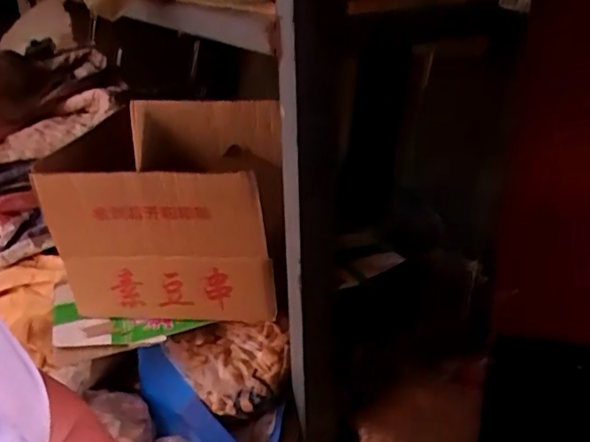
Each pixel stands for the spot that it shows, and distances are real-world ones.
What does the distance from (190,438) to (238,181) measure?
374mm

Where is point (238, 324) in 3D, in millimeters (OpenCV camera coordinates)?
(-79, 145, 793)

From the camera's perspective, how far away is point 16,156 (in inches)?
39.45

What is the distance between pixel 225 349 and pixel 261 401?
0.101 metres

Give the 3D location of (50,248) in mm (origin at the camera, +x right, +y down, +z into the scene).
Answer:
(-409, 47, 951)

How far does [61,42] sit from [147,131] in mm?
1484

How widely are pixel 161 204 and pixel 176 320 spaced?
18.0 centimetres

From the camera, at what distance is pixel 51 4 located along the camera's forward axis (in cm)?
226.7

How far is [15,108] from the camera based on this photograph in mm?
1095

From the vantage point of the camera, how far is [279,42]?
1.837 ft

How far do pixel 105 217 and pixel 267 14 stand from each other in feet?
1.090

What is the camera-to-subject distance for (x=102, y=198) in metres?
0.704

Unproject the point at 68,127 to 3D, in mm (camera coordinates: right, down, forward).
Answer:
(-440, -181, 1102)

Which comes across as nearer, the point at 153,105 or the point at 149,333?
the point at 149,333

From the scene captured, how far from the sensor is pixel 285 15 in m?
0.547

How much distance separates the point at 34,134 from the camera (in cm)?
109.8

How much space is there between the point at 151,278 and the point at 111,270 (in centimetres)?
5.6

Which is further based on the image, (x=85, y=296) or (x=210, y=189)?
(x=85, y=296)

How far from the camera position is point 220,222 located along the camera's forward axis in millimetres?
685

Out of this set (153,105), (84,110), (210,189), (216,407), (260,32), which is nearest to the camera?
(260,32)

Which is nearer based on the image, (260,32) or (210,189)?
(260,32)

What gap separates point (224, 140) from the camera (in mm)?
939

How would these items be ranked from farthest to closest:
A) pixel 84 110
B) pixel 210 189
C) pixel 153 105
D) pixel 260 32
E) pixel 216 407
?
pixel 84 110
pixel 153 105
pixel 216 407
pixel 210 189
pixel 260 32
